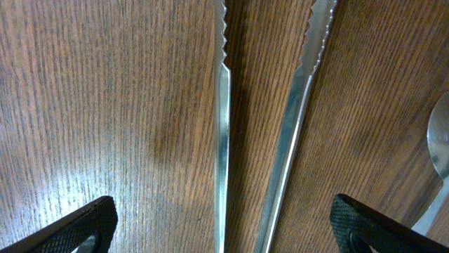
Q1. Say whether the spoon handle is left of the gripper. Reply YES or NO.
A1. NO

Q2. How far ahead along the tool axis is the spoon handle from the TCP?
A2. 1 inch

